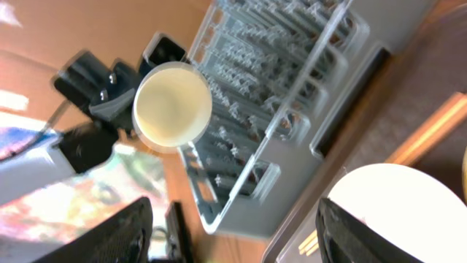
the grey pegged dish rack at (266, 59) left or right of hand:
right
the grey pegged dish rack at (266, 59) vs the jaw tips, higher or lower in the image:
higher
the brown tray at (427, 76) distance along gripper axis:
17.5 centimeters
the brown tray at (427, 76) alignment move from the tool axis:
20.2 centimeters to the right and 2.1 centimeters up
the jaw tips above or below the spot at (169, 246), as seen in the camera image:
above
